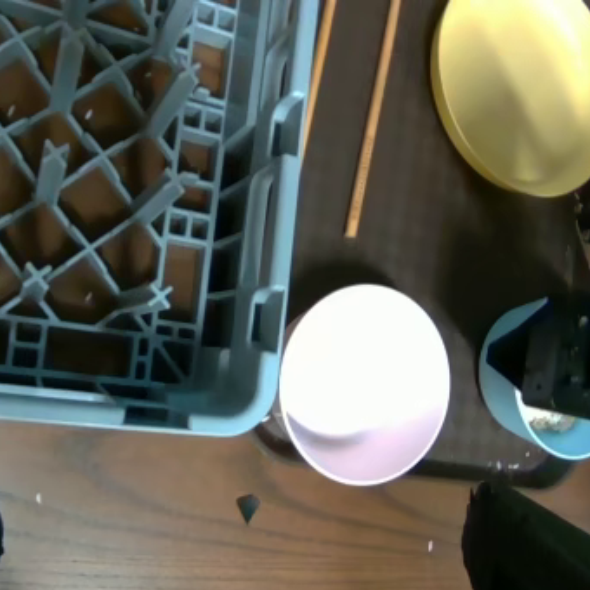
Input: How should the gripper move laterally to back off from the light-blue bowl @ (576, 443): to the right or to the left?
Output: Left.
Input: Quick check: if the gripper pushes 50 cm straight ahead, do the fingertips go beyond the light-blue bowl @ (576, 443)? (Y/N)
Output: Y.
